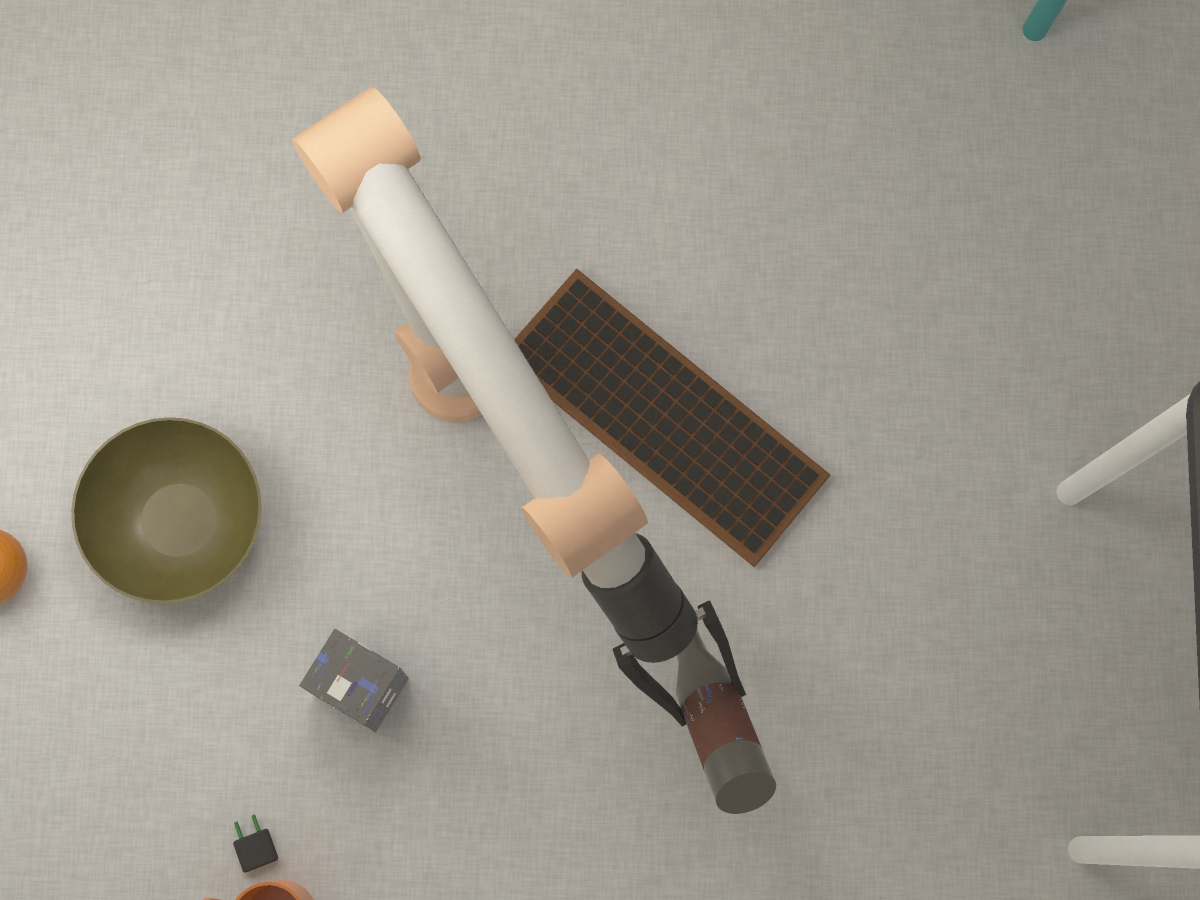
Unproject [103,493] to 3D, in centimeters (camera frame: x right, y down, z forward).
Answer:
(-52.3, 4.6, 199.0)

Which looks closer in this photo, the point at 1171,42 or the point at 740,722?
the point at 740,722

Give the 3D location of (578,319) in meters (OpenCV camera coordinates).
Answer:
(-0.023, -0.142, 2.058)

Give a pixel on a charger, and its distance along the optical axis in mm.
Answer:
(254, 848), 1937 mm

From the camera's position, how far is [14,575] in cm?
194.3

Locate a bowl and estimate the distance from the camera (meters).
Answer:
(166, 510), 2.014 meters

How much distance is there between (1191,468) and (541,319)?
0.743 metres

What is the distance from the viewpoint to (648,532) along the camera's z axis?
203.0 cm

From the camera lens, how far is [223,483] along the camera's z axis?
6.606ft

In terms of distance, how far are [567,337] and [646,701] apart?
1.316 ft

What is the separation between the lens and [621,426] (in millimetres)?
2035

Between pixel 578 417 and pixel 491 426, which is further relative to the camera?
pixel 578 417

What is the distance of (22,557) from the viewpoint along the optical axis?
1.957 metres

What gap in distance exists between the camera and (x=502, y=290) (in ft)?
6.822

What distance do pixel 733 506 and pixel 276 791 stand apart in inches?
22.25

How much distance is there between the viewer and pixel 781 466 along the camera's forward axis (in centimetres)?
203.5

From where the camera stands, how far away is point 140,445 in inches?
78.53

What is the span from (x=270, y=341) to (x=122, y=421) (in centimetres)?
18.0

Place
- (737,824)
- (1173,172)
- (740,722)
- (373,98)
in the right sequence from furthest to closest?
(1173,172) → (737,824) → (740,722) → (373,98)
